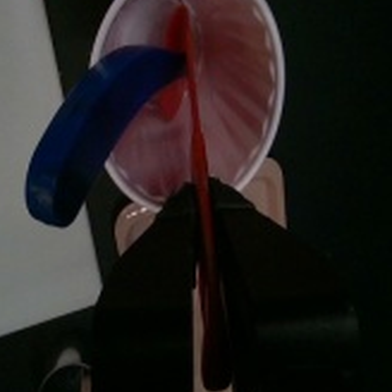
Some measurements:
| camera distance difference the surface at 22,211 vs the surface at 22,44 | 4 centimeters. |
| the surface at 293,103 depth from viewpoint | 33 centimeters. |
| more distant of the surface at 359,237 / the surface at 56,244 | The surface at 359,237. |
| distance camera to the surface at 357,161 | 37 centimeters. |
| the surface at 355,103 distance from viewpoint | 35 centimeters. |
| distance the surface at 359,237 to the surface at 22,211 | 33 centimeters. |
